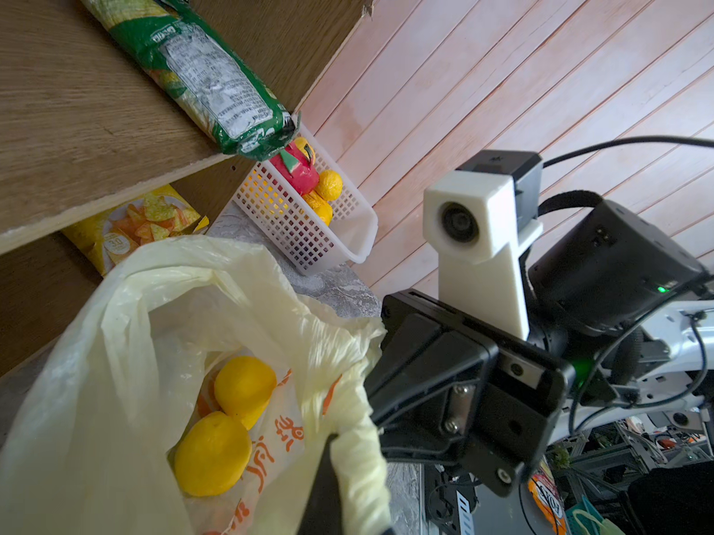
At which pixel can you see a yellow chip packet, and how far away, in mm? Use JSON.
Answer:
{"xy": [136, 232], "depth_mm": 275}

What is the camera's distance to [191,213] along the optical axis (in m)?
0.334

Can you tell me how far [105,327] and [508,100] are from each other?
655 mm

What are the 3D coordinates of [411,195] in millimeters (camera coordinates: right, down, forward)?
(115, -145, 654)

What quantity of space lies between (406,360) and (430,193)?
7.4cm

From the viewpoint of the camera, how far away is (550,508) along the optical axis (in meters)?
0.675

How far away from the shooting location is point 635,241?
0.167m

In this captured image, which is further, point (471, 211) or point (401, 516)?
point (401, 516)

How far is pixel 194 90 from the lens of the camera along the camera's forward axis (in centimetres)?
19.0

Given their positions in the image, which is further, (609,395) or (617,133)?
(617,133)

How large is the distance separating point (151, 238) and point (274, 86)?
185 millimetres

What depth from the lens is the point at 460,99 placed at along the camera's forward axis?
56.8 centimetres

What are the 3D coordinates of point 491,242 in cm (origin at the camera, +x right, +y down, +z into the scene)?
(5.5, -0.9, 12.5)

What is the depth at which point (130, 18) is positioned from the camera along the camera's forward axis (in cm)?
17.4

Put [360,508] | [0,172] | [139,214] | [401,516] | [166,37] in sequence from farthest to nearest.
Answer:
[401,516]
[139,214]
[166,37]
[0,172]
[360,508]

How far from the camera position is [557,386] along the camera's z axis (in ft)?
0.455

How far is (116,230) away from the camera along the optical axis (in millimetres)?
261

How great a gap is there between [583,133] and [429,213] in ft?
1.965

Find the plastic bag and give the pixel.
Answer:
(109, 370)
